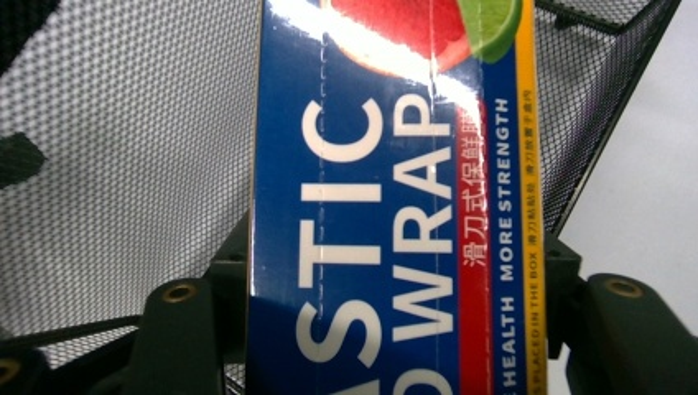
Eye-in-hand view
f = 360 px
range to the plastic wrap box at <387, 216>	7.1 cm
the spot at pixel <181, 144> depth	25.3 cm
distance camera to the spot at pixel <295, 45>	7.4 cm
the spot at pixel <102, 137> observed depth	26.4 cm
measured depth of the spot at pixel <456, 376>	6.7 cm
the spot at pixel <94, 178> or the spot at pixel <267, 65> in front	the spot at pixel <267, 65>
the spot at pixel <134, 208> z-depth	24.9 cm
